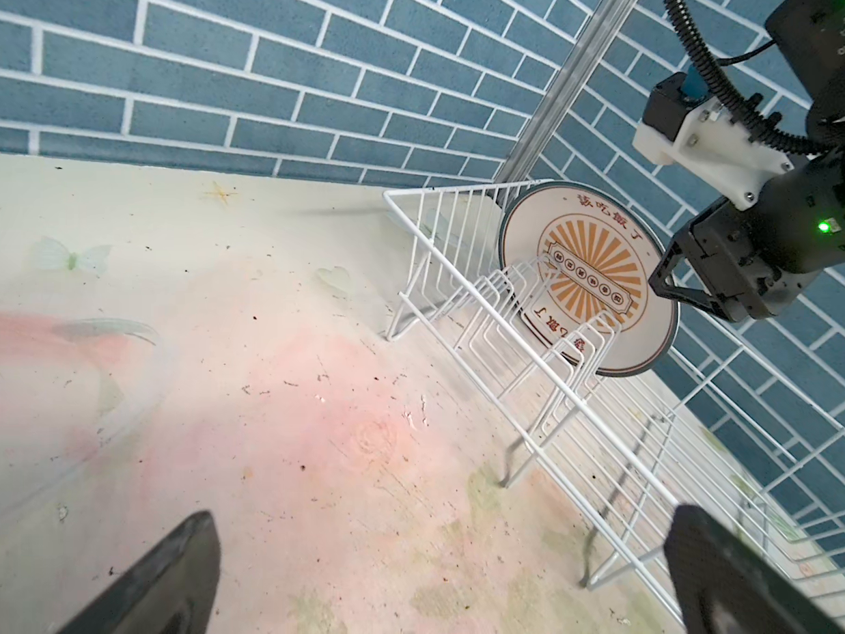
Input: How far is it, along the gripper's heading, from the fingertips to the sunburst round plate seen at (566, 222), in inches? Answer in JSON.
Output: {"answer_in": 14.3}
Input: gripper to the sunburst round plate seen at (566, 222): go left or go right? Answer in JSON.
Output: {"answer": "right"}
